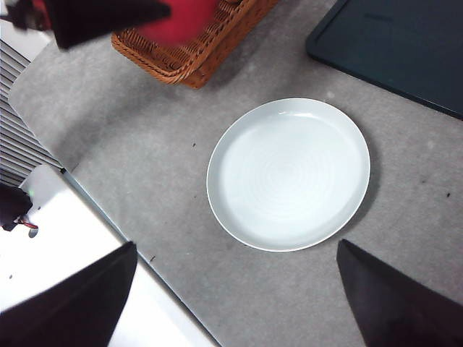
fingertips to the tomato at pixel x=181, y=17, forward component along the gripper's pointing direction only?
Answer: Estimated 18.8cm.
What distance is the plate at pixel x=289, y=173 from the robot's fingertips?
Answer: I'd put it at 26.1cm.
With respect to the gripper, is the tomato at pixel x=181, y=17 located on the left or on the right?
Answer: Hmm, left.
